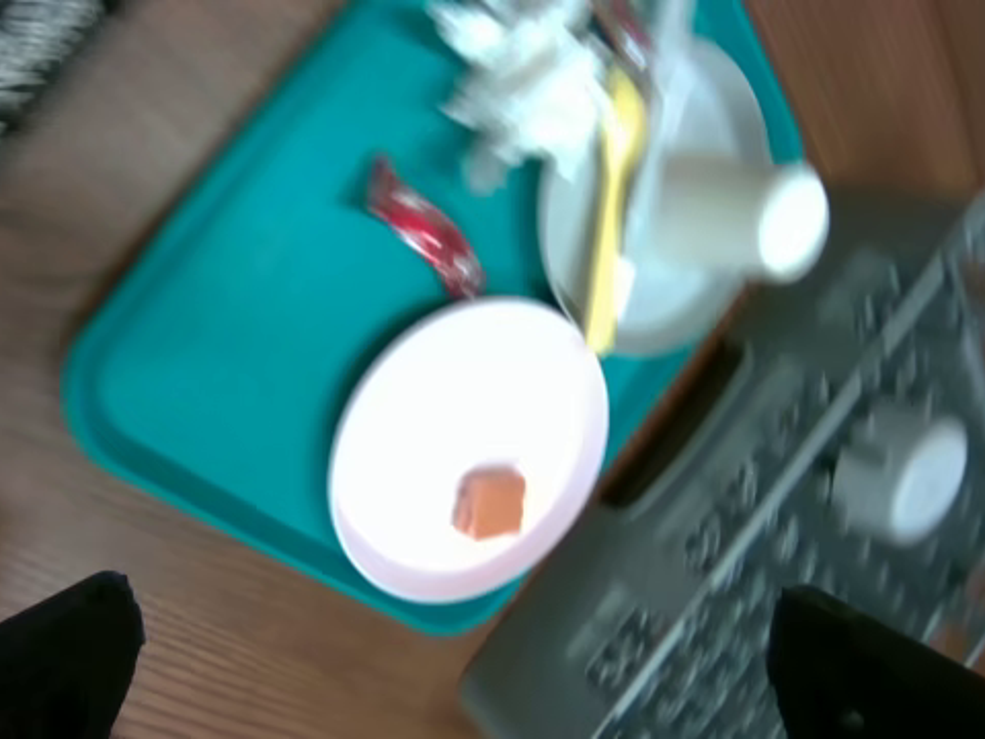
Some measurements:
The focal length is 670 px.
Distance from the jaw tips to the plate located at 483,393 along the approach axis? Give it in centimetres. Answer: 28.0
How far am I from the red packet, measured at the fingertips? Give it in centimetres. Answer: 26.5
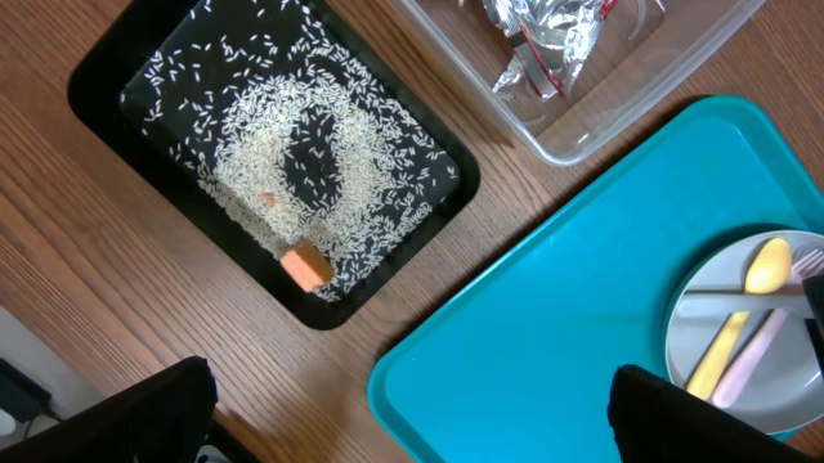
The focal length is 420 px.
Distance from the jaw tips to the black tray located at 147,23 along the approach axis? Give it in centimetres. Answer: 27.3
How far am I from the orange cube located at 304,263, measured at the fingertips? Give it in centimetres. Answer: 24.1
